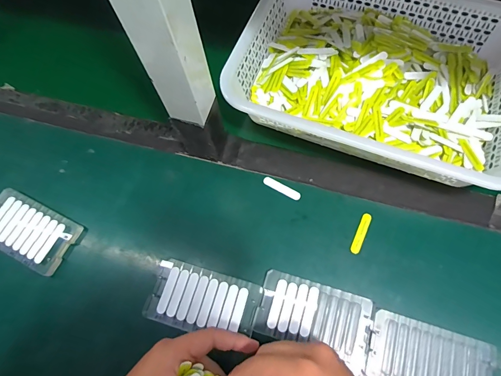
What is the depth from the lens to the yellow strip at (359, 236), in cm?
38.9
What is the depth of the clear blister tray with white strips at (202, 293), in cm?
36.3
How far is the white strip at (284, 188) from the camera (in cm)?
41.4
